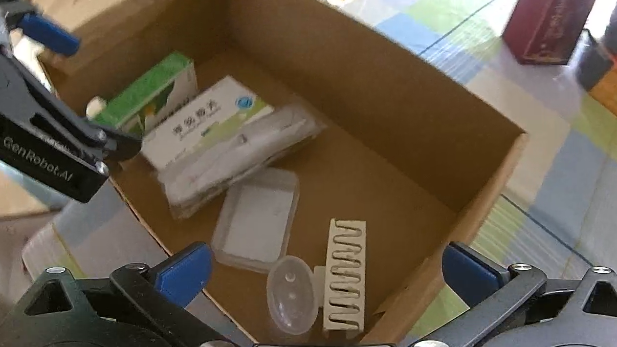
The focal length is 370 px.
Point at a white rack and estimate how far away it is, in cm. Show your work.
Position in the image: (347, 276)
Edges: (323, 277), (365, 279)
Size in the image = √((365 − 323)² + (279 − 277)²) = 42 px
Real size ≈ 2.9 cm
Distance from the camera = focal length × real size ÷ size in the image = 370 × 2.9 ÷ 42 = 25.5 cm
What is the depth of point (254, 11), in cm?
34.5
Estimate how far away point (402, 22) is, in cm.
48.7
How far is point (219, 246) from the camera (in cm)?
28.1
